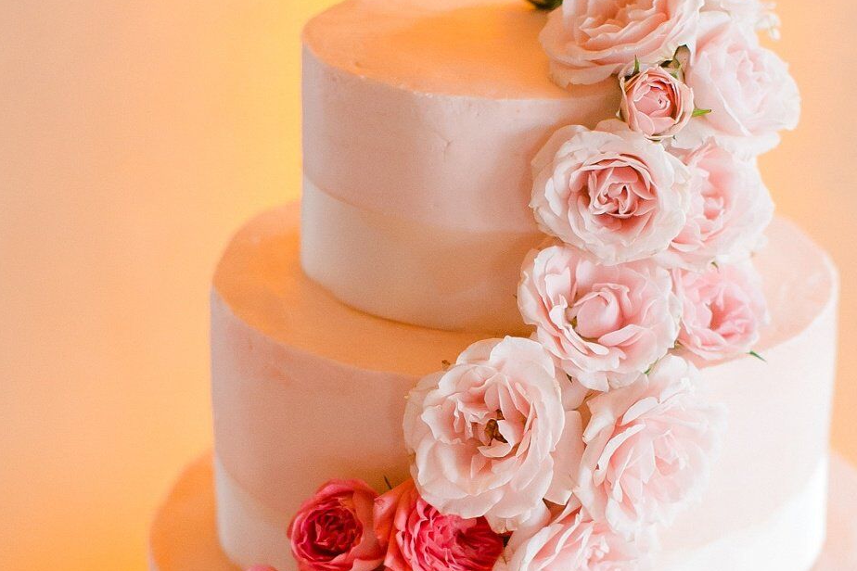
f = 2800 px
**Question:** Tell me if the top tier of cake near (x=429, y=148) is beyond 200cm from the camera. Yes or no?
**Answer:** No

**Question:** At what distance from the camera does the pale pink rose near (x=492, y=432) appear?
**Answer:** It's 101.9cm away.

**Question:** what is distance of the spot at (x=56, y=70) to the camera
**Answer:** Around 150.3cm.

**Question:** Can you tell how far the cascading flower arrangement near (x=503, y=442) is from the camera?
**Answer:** About 101.7cm.

